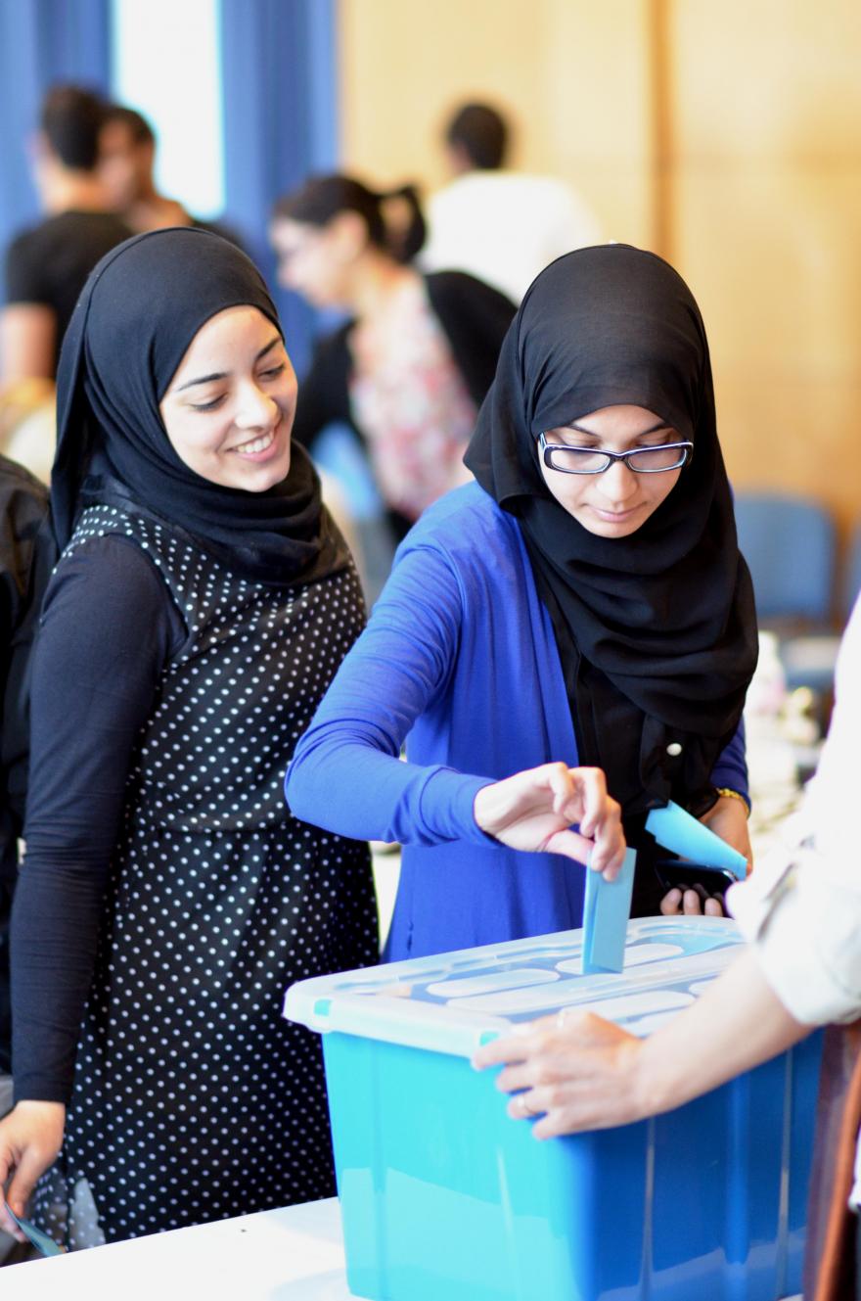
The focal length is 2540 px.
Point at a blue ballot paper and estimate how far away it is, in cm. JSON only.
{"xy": [607, 918], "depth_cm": 211.9}
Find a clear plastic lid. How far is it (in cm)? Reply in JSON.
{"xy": [518, 984], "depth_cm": 211.2}
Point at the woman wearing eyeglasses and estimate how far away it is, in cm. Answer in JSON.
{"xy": [552, 625], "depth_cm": 241.9}
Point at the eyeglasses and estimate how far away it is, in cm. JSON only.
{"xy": [607, 458], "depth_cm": 233.2}
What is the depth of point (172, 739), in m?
2.445
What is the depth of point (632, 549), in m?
2.411
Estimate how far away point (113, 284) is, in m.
2.488
